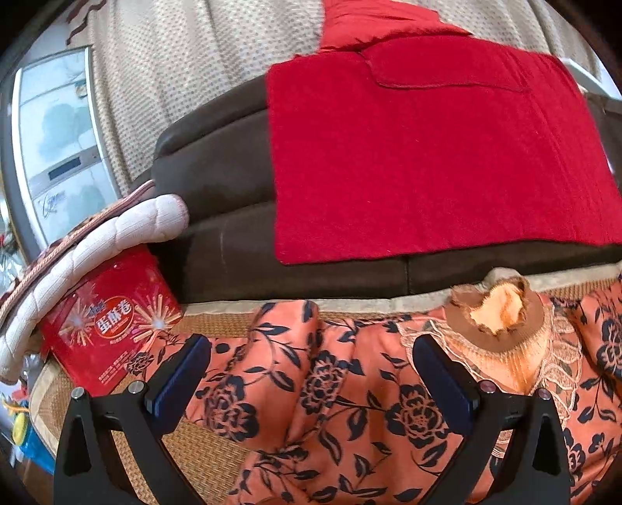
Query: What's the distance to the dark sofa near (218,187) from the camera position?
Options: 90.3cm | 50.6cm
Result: 50.6cm
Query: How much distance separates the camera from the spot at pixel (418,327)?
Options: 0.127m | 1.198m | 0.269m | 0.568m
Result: 0.269m
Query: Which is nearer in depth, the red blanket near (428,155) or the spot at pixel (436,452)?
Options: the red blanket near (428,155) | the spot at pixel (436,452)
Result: the spot at pixel (436,452)
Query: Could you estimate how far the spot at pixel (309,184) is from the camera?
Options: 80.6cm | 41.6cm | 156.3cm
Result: 41.6cm
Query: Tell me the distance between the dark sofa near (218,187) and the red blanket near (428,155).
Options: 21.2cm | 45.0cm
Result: 45.0cm
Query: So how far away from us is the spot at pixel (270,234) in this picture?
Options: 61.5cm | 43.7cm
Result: 43.7cm
